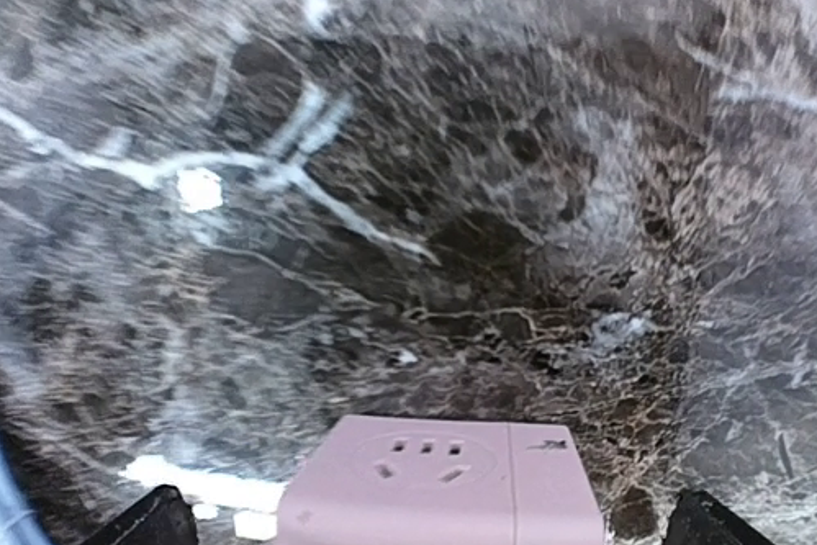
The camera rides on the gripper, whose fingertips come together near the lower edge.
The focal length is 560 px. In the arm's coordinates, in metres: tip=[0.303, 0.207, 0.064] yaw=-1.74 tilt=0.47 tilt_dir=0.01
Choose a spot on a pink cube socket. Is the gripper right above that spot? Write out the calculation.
Pink cube socket: at (424, 527)
Where the gripper would land: (432, 528)
Offset right in the image ≈ -0.001 m
Offset up in the image ≈ 0.004 m
Image right, in the arm's axes = (cos(yaw), sin(yaw)) = (cos(-1.74), sin(-1.74)) = (-0.168, -0.986)
Image up, in the arm's axes = (-sin(yaw), cos(yaw)) = (0.986, -0.168)
Move = offset right * image right + offset up * image up = -0.001 * (-0.168, -0.986) + 0.004 * (0.986, -0.168) = (0.004, 0.000) m
New position = tip + move = (0.303, 0.207) + (0.004, 0.000) = (0.307, 0.207) m
Distance to move = sqrt(0.004^2 + 0.000^2) = 0.004 m
Lined up (within 0.02 m)? 0.004 < 0.02, so yes
